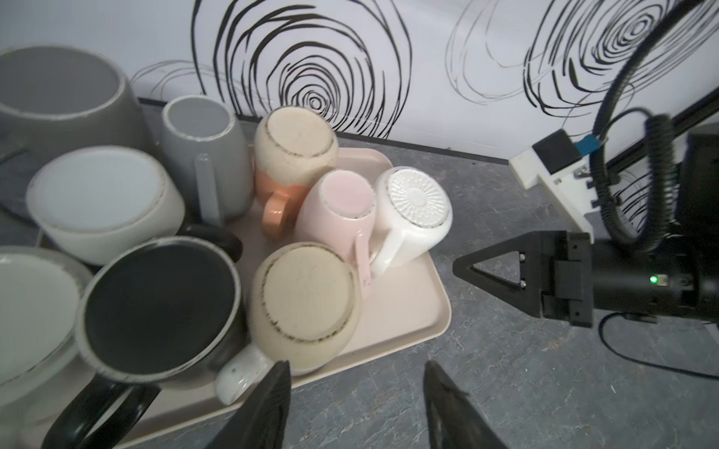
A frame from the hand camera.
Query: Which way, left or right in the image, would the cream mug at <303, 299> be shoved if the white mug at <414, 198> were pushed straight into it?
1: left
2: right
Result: 1
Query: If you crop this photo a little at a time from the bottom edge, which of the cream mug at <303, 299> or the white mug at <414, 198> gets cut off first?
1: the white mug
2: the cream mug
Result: 2
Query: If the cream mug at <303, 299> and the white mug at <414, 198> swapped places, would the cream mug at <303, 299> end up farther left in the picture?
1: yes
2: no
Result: 2
